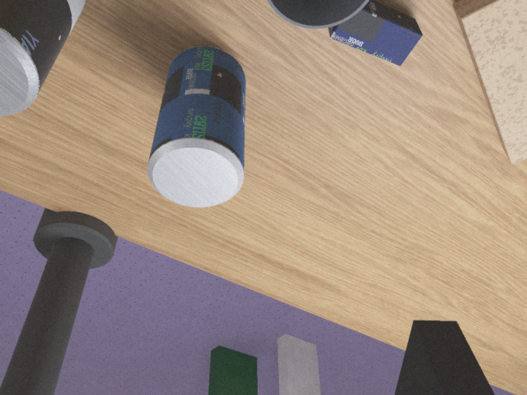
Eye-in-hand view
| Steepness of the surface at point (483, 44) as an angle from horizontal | 0° |
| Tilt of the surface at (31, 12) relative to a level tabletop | 90° |
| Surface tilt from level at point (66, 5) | 90° |
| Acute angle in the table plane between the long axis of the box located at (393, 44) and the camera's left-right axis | 23° |
